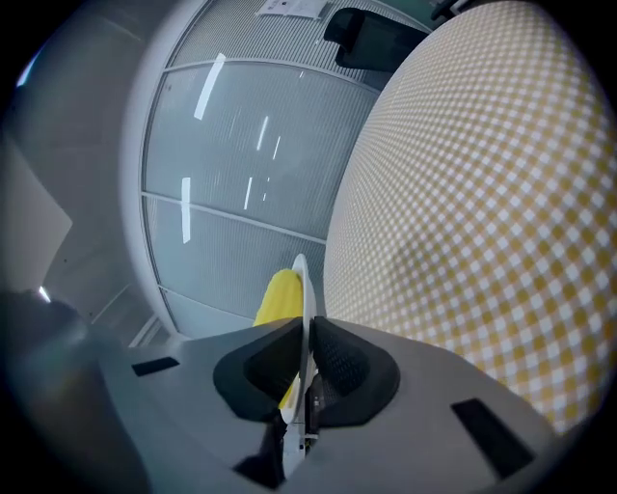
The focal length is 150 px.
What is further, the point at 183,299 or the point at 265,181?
the point at 183,299

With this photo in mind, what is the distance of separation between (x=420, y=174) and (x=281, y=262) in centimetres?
103.8

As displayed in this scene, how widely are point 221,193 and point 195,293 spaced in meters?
1.141

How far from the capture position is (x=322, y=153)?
79.4 cm

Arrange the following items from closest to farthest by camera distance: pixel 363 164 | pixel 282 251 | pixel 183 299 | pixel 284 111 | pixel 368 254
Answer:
pixel 368 254 → pixel 363 164 → pixel 284 111 → pixel 282 251 → pixel 183 299

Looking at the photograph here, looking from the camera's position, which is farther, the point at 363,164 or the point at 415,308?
the point at 363,164

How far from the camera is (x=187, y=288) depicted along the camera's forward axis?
126.1 centimetres

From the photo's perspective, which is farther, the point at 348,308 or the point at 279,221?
the point at 279,221

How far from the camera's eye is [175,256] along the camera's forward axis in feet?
3.569

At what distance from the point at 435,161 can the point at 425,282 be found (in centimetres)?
19.5

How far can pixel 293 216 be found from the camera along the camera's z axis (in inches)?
38.07

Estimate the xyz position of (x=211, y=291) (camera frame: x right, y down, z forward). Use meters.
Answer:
(-0.978, 0.451, 1.263)

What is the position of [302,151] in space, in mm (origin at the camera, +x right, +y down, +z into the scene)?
(-45, -570, 788)

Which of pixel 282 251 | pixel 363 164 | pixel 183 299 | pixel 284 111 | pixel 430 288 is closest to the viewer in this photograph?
pixel 430 288

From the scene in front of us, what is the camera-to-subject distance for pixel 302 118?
2.278ft

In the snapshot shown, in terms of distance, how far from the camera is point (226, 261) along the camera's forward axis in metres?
1.113

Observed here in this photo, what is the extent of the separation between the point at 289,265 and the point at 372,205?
870 mm

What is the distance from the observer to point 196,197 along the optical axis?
0.880m

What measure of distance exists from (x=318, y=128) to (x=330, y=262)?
2.543 ft

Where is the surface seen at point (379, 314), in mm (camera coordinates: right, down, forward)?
(125, 121, 234)

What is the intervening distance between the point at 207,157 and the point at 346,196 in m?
0.936

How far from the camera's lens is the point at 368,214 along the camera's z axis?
38.1cm

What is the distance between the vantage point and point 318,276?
118.2cm
